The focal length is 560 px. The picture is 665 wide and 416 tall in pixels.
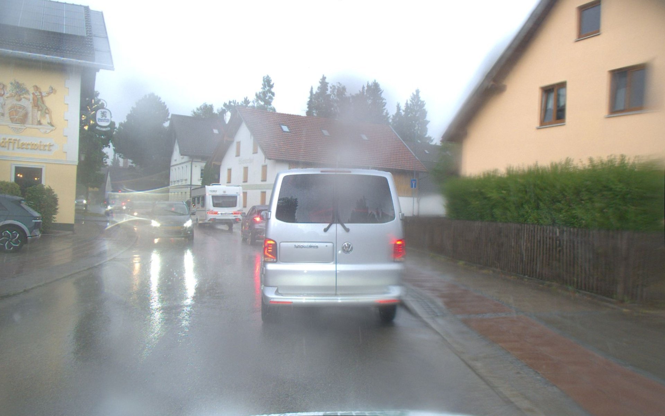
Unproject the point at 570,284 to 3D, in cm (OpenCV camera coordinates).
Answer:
(399, 130, 958)

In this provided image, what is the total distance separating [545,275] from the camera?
34.9 feet

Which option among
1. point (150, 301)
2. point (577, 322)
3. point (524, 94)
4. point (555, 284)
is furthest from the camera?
point (524, 94)

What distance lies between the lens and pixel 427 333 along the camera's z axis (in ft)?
21.8

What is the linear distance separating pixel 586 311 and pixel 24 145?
22.4 meters

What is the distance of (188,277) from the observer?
11763 mm

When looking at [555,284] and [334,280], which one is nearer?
[334,280]

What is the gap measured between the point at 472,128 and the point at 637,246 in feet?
41.8

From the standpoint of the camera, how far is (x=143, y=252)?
18655 millimetres

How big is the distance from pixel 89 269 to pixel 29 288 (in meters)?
3.32

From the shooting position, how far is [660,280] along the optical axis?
7680 millimetres

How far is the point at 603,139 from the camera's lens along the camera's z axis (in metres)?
15.4

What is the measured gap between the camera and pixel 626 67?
587 inches

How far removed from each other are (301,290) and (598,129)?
12304mm

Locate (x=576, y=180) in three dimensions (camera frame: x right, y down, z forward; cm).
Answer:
(428, -41, 1004)

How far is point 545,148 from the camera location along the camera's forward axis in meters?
17.3

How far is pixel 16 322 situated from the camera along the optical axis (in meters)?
22.5

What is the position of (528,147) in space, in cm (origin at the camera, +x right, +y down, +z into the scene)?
(611, -176, 1796)

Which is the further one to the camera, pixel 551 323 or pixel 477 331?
pixel 551 323

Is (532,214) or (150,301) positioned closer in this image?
(150,301)

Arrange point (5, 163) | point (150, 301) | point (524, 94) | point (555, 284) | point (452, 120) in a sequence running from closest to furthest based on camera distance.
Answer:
point (150, 301) → point (555, 284) → point (524, 94) → point (452, 120) → point (5, 163)

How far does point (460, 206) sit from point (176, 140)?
6664cm

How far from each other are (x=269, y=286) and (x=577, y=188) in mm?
6124
